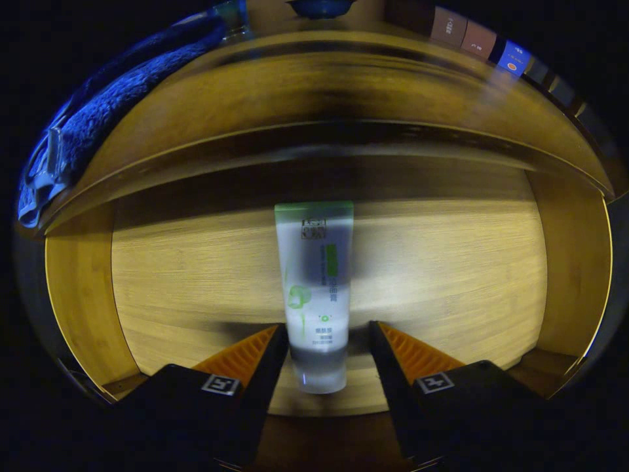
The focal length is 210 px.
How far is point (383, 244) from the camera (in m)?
0.130
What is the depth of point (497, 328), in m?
0.137
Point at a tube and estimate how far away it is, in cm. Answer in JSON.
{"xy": [316, 288], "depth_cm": 10.4}
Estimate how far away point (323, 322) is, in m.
0.107
